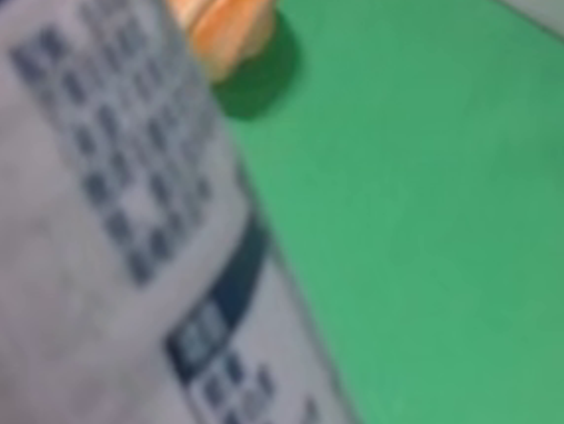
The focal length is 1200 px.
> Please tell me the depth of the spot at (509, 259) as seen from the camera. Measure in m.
Close to 0.408 metres.
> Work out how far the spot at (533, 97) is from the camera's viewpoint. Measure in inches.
Estimated at 17.8 inches.
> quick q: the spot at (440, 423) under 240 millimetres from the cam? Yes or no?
no
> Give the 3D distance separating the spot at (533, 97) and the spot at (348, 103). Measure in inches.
My estimate is 2.9 inches.
